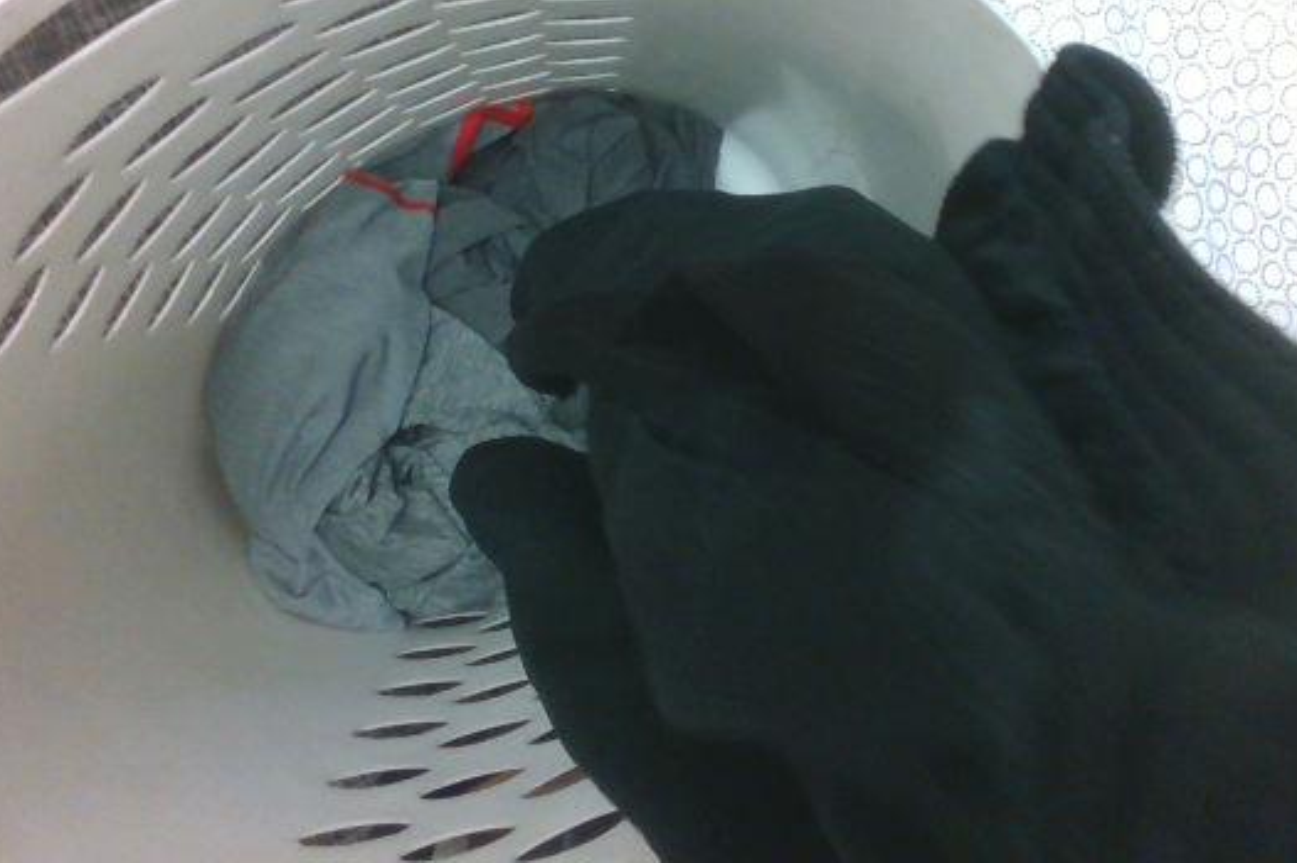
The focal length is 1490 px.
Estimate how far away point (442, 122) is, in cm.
95.5
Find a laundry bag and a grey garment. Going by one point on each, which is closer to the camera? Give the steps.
Laundry bag: pixel (114, 141), depth ≈ 58.8 cm
Grey garment: pixel (316, 363), depth ≈ 91.3 cm
Comparison: 58.8 < 91.3
Answer: laundry bag
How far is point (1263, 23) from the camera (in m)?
0.676
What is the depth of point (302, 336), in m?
0.915
